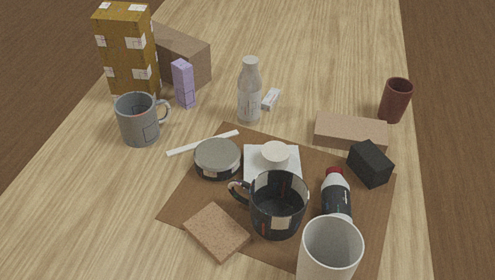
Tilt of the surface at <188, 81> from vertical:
0 degrees
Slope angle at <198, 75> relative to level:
90 degrees
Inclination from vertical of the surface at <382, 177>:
0 degrees
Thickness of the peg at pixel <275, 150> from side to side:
5.1 cm
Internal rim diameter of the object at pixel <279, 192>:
8.7 cm
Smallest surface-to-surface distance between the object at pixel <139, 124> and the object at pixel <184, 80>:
4.9 cm
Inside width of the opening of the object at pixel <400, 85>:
4.8 cm
